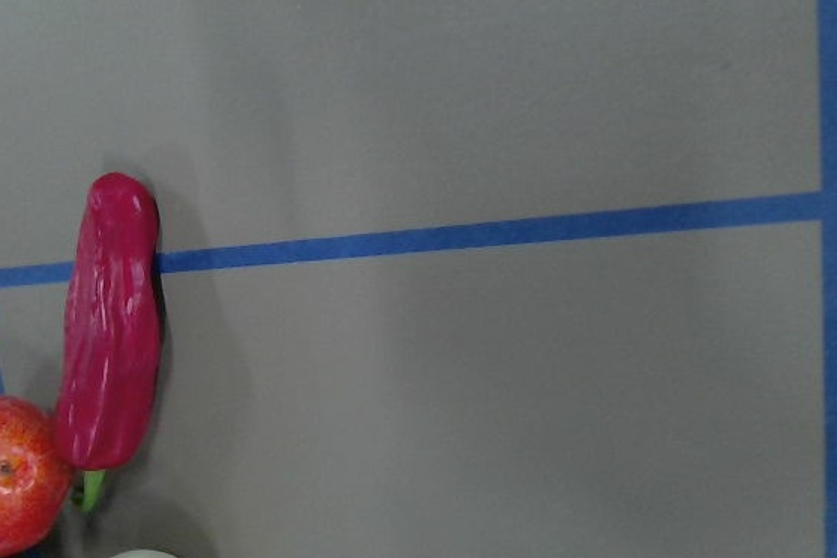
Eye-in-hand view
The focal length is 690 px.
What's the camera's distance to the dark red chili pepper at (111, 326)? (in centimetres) 30.1 centimetres
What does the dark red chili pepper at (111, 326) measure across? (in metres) 0.041 metres
